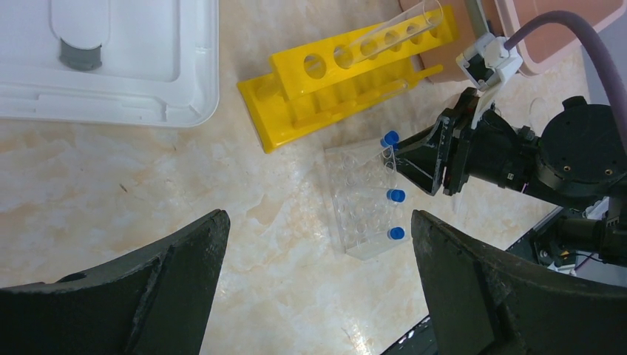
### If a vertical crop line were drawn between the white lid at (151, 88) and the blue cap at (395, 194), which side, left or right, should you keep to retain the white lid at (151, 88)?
left

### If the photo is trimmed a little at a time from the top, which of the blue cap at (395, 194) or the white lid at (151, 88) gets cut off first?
the white lid

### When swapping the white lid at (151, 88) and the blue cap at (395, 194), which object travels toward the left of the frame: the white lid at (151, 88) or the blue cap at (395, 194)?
the blue cap

